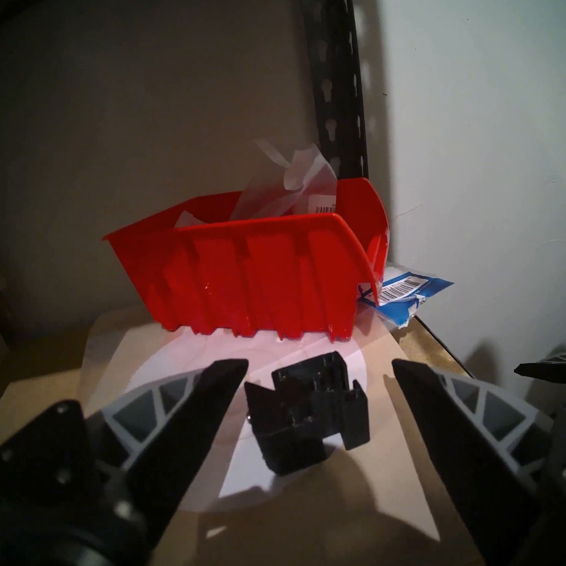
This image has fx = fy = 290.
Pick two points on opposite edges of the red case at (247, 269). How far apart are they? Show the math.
Actual size ≈ 16.4 cm
Opposite edges: (133, 282), (386, 254)
Size in the image = √((386 − 133)² + (282 − 254)²) = 255 px
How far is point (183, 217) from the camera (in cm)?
17.6
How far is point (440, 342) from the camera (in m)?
0.227
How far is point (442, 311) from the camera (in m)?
0.479
